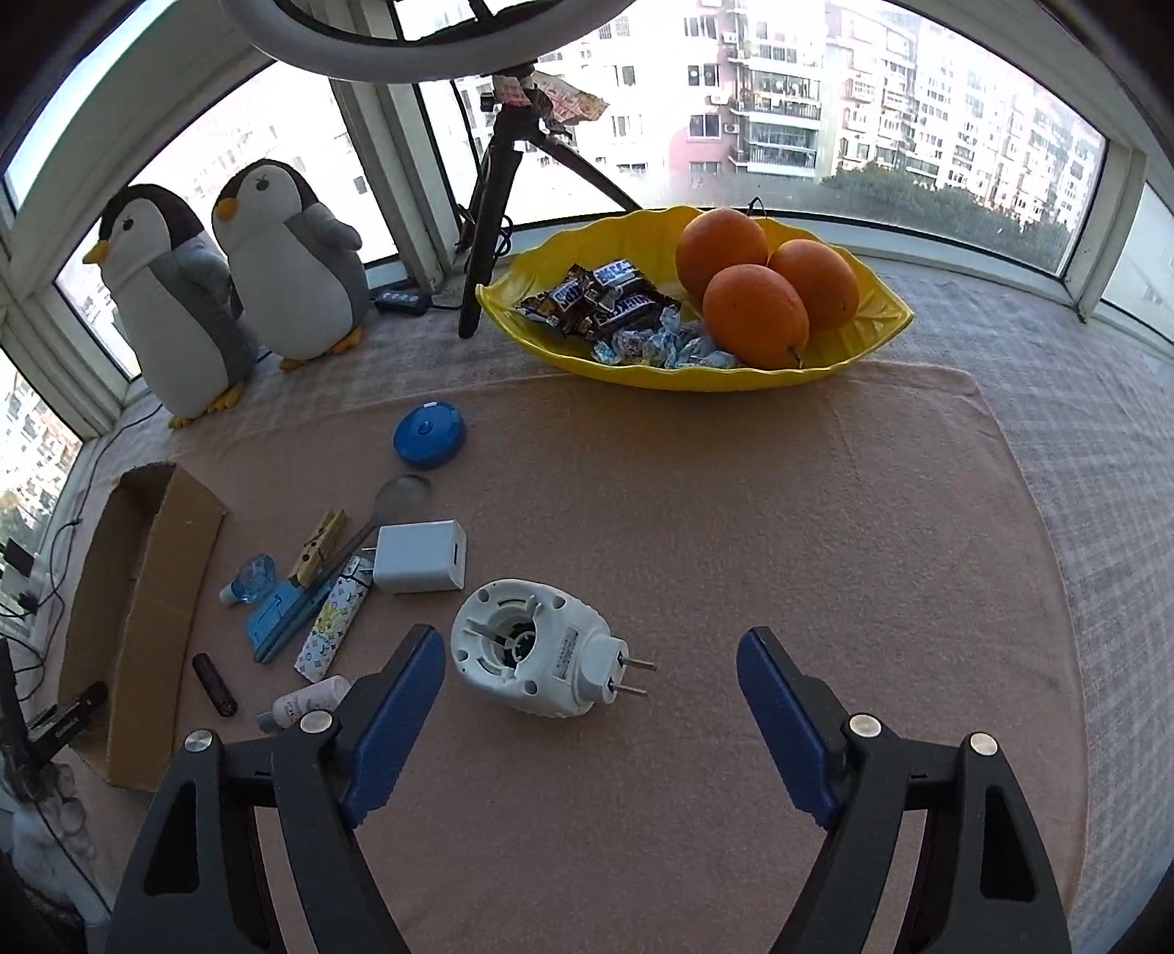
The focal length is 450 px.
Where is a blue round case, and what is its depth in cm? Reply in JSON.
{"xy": [428, 433], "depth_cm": 28.0}
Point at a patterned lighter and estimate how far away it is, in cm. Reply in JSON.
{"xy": [333, 620], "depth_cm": 22.6}
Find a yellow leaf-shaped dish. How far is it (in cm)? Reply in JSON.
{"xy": [866, 337], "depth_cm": 25.8}
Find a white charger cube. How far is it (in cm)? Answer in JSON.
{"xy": [419, 554], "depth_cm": 22.6}
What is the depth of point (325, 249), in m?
0.297
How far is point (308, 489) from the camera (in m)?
0.289
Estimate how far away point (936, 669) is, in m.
0.177
